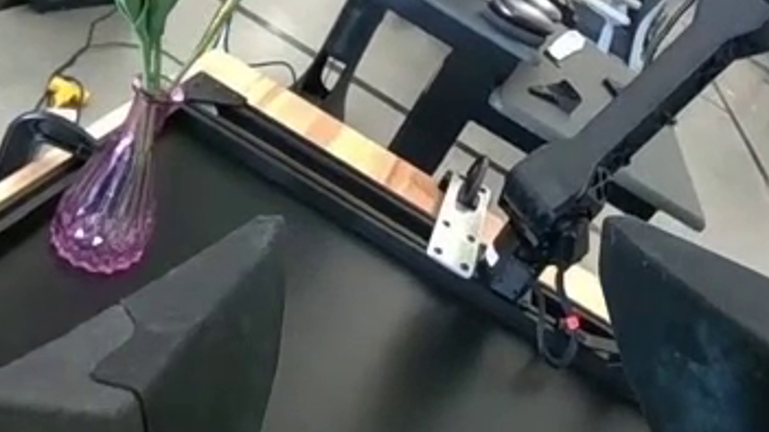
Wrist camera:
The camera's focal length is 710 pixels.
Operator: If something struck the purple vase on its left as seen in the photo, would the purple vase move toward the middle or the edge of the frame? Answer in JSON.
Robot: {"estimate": "the middle"}
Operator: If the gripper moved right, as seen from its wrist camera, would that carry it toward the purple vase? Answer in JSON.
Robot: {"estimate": "no"}
